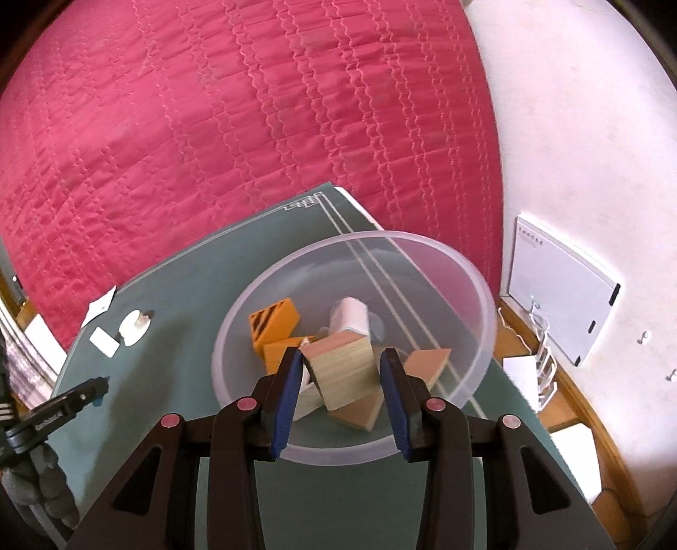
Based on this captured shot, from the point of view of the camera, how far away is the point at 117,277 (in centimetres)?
53.4

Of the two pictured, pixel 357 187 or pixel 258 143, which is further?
pixel 357 187

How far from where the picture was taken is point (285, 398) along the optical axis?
0.275 ft

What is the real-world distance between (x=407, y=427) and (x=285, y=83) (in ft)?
1.948

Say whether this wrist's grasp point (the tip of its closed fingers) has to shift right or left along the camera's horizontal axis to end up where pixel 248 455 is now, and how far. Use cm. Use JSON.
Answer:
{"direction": "left", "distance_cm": 2.6}

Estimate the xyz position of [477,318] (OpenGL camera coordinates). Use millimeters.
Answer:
(99, -24, -167)

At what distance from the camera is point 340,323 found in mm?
177

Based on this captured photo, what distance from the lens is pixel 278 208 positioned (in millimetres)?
535

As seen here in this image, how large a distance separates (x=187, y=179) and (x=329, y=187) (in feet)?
1.074

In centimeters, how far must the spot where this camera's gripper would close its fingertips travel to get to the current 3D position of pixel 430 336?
9.7

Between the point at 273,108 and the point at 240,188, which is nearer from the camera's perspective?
the point at 273,108

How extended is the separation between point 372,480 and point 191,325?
285 mm

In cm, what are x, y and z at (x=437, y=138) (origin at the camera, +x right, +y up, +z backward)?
(24.3, 36.4, -53.7)

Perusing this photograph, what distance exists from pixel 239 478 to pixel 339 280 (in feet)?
0.783

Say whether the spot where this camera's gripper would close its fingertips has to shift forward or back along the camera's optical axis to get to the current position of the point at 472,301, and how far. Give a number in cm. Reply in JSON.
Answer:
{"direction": "forward", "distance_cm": 5.1}

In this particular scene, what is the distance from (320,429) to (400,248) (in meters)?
0.188

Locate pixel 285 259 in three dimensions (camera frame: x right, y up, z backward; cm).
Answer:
(-5.8, 2.8, -27.8)

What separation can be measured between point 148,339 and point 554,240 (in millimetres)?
927

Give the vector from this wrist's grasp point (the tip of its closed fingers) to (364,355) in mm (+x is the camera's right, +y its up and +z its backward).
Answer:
(10, 4, 13)

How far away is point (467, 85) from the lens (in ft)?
1.519

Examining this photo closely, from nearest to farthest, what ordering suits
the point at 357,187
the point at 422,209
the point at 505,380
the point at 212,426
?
the point at 212,426
the point at 505,380
the point at 357,187
the point at 422,209

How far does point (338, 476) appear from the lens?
13.2 cm

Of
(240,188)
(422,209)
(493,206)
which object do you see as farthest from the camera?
(493,206)

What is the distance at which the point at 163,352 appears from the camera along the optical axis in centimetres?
27.5

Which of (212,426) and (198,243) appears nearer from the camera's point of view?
(212,426)

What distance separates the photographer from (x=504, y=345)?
0.855 m

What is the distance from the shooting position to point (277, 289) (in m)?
0.269
